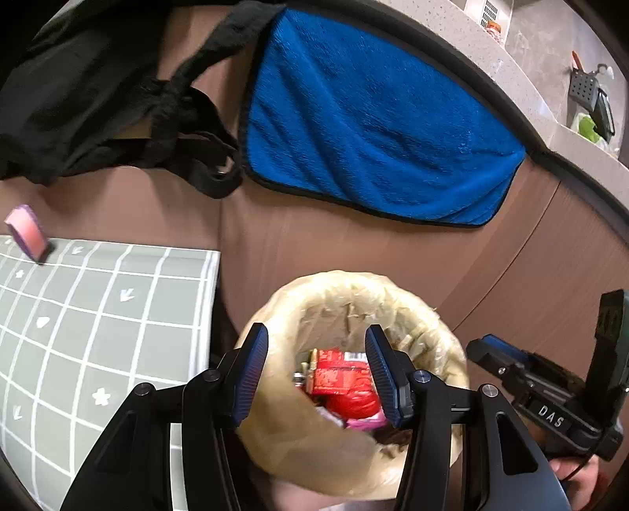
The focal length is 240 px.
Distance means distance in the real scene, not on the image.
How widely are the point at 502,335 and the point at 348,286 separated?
0.968 feet

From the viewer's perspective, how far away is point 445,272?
14.56 inches

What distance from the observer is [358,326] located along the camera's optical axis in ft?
1.007

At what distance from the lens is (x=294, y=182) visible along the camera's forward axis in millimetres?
211

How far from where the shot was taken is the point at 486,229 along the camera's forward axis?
320 millimetres

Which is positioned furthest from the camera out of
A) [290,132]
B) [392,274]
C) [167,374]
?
[392,274]

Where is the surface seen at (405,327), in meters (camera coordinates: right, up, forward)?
(0.115, -0.079, 0.287)

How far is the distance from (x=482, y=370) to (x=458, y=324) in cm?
10.8

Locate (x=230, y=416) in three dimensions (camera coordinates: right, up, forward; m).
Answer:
(-0.026, -0.045, 0.059)

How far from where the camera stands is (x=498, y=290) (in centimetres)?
32.3

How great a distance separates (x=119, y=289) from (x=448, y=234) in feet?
1.331

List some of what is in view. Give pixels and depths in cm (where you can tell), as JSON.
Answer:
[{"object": "black cloth", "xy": [78, 90]}, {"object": "small pink block", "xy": [27, 232]}, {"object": "blue towel", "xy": [366, 126], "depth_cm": 18.5}, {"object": "pink wrapper", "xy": [363, 423], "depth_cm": 27.4}, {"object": "pale yellow bag", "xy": [274, 428], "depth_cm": 13.4}, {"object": "countertop", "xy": [511, 75]}]

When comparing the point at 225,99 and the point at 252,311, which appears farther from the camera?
the point at 252,311

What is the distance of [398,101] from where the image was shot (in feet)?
0.558

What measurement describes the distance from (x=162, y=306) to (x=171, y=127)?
14.6 centimetres

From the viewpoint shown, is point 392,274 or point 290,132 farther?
point 392,274

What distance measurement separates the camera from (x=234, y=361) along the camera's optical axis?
83 mm

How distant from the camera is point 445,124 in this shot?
0.188 metres
